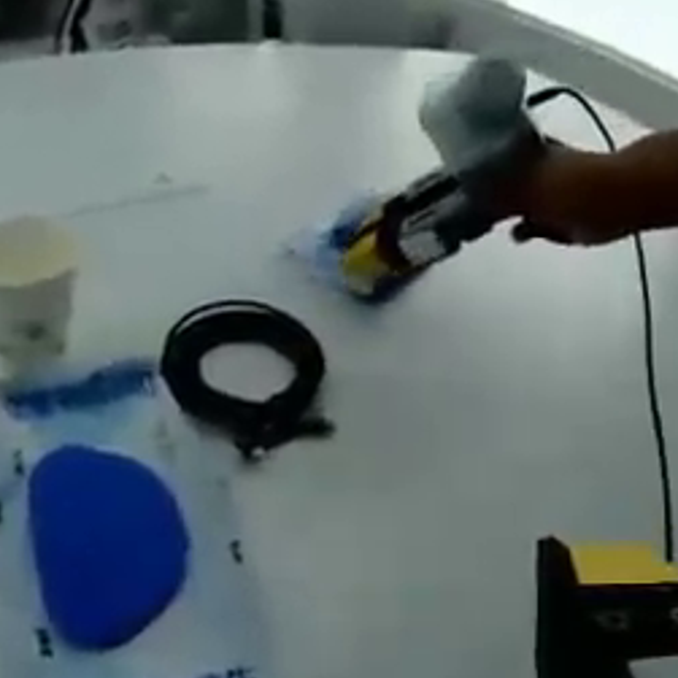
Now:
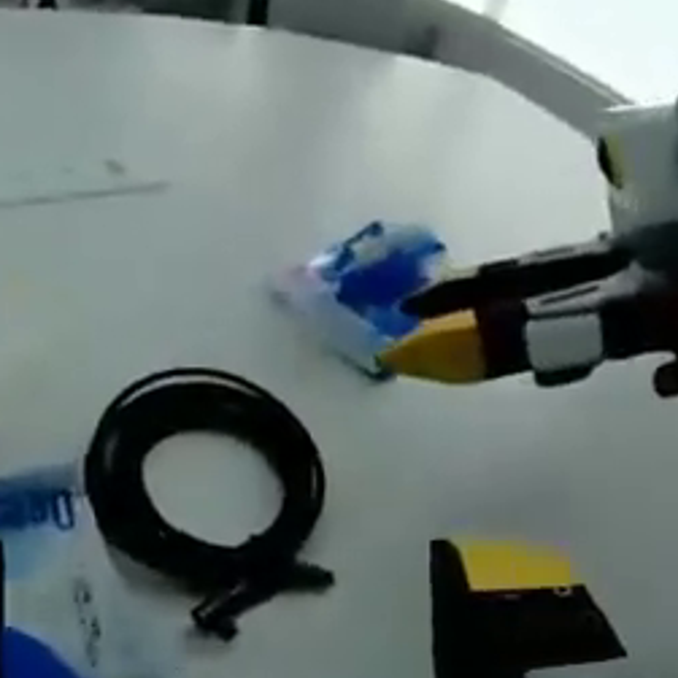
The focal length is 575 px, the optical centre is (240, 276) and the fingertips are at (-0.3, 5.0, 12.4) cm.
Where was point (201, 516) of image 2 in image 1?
[239, 385]
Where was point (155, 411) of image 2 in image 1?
[205, 330]
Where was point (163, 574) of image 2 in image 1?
[216, 425]
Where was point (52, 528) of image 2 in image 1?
[141, 396]
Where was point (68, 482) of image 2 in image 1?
[151, 366]
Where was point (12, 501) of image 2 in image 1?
[114, 380]
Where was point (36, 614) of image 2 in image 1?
[132, 444]
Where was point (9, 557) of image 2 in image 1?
[113, 415]
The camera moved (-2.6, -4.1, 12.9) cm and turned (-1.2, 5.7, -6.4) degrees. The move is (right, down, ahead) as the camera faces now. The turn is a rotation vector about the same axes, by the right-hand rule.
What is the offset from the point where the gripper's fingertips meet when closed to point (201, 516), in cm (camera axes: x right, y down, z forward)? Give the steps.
Same point in image 1: (239, 385)
Lens distortion: too large to triangulate
Depth ~ 23.6 cm
Right of the camera ~ -1.7 cm
Down from the camera ~ 10.5 cm
From the fingertips = (right, down, depth) - fingertips = (-1.7, 10.5, 23.6) - (-0.3, 5.0, 12.4) = (-1.4, 5.5, 11.2) cm
Between the fingers? no
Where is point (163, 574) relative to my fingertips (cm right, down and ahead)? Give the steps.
Same point in image 1: (216, 425)
Lens distortion: too large to triangulate
Depth ~ 20.8 cm
Right of the camera ~ -3.1 cm
Down from the camera ~ 12.0 cm
From the fingertips = (right, down, depth) - fingertips = (-3.1, 12.0, 20.8) - (-0.3, 5.0, 12.4) = (-2.8, 7.0, 8.4) cm
Between the fingers? no
